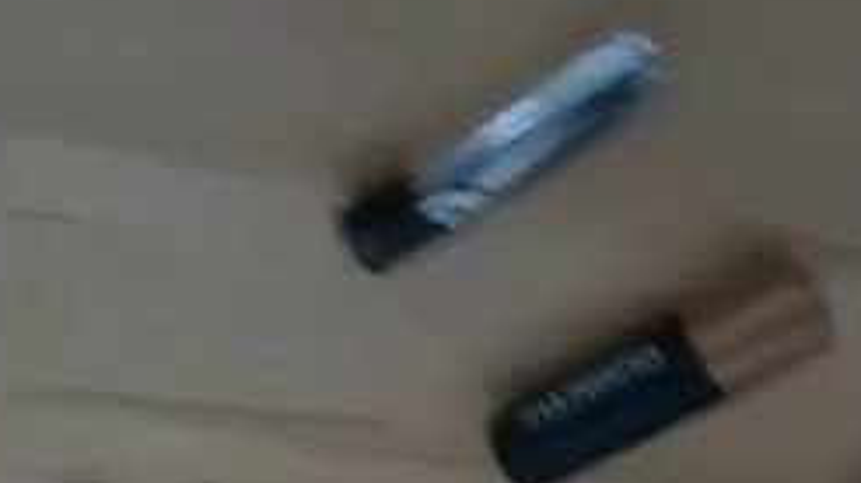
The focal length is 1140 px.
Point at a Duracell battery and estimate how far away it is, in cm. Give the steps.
Position in the image: (722, 348)
Opposite edges: (498, 454), (816, 300)
Size in the image = √((816 − 498)² + (454 − 300)²) = 353 px
Actual size ≈ 4.8 cm
Distance from the camera = focal length × actual size / size in the image = 1140 × 4.8 / 353 = 15.5 cm
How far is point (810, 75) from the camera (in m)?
0.132
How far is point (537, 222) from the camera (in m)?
0.146
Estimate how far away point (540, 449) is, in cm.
16.0
